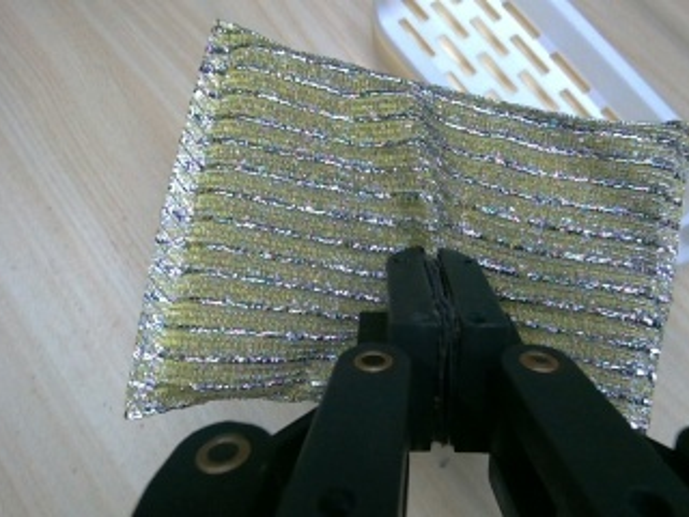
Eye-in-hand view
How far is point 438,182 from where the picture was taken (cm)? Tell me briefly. The estimated depth of point 438,182 from the camera is 12.3 centimetres.
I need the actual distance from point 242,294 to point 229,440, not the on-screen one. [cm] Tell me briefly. Straight-line distance, point 242,294 to point 229,440: 5.4 centimetres.
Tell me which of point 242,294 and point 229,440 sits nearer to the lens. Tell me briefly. Looking at point 242,294 and point 229,440, the camera sits closer to point 229,440.
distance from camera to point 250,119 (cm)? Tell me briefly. The depth of point 250,119 is 12.6 centimetres.
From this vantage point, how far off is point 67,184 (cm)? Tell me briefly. The distance from the camera to point 67,184 is 19.2 centimetres.
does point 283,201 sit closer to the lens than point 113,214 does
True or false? True.
